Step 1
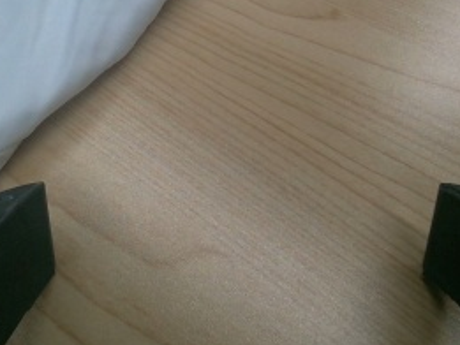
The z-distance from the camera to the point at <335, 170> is 11.0 cm.
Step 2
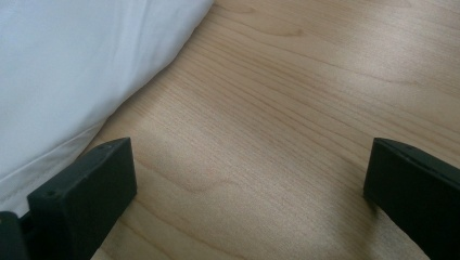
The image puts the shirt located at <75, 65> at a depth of 10.8 cm.
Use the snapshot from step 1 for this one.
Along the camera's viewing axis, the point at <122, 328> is 8.7 cm out.
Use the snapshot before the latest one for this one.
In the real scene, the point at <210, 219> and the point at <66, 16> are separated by 7.4 cm, point to point.
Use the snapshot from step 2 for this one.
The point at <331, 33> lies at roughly 13.8 cm from the camera.
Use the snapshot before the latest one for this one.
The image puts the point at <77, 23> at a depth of 11.0 cm.
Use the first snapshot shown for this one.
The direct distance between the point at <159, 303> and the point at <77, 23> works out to 8.3 cm.
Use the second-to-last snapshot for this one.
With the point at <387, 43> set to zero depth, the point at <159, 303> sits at -4.4 cm.
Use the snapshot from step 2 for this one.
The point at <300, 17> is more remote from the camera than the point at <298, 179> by 4.7 cm.
